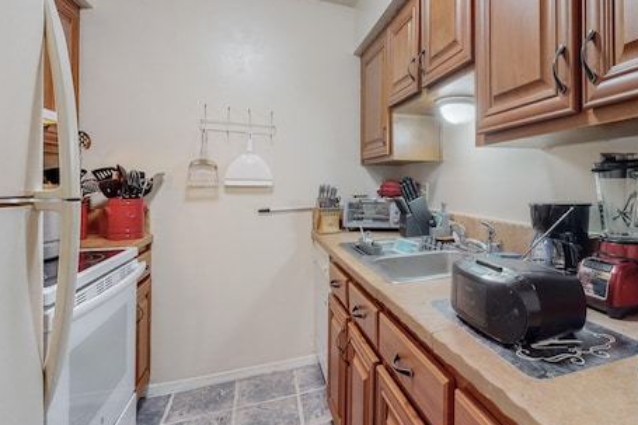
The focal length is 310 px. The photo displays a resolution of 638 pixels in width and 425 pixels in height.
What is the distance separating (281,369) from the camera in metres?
2.17

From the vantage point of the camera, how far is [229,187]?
6.60 ft

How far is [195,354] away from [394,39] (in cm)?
214

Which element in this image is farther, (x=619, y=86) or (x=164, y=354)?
(x=164, y=354)

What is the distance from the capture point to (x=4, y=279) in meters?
0.58

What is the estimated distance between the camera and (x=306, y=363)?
7.22 feet

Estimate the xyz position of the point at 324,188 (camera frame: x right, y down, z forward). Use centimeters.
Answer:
(6, -17, 203)

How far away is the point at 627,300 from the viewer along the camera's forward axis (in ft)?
2.18

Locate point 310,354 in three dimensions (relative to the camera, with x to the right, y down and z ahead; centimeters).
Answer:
(-2, 93, 221)

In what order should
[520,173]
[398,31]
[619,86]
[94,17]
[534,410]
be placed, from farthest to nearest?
[94,17] > [398,31] > [520,173] > [619,86] > [534,410]

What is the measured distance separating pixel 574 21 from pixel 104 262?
5.31 ft

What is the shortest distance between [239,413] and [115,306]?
93cm

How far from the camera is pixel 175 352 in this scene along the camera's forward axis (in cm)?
202

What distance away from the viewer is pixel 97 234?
5.99 ft

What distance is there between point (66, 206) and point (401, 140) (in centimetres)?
144

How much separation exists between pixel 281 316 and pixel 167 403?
727 millimetres

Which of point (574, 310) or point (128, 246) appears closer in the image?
point (574, 310)

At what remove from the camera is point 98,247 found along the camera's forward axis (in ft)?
5.13

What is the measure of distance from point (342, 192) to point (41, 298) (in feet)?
5.54

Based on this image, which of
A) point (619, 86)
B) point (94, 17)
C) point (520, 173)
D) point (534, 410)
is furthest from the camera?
point (94, 17)

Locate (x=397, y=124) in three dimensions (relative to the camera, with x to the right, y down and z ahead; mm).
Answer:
(460, -511, 1657)

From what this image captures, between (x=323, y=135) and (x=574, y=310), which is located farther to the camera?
(x=323, y=135)

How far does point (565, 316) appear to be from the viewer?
582 mm
